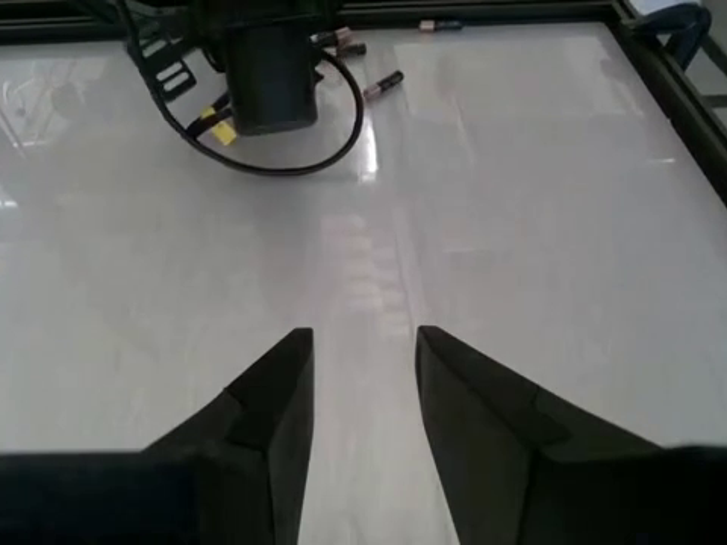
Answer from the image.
Question: From the camera's viewpoint, is the point at (87, 31) closer in than the point at (164, 185)? Write 1 for yes and 0 for no.
Answer: 0

Question: distance from camera to the point at (661, 53) (centimeters)? Tell me briefly.
Answer: I'd say 47.3cm.

Question: Give me the range from the camera to the point at (509, 133). Measure in centimeters. Tell me briefly.
Answer: 42.3cm from the camera.

Question: How far does the point at (574, 374) lie from the point of view of this shot (centimeters)? Tell me briefly.
Answer: The point at (574, 374) sits about 29.8cm away.

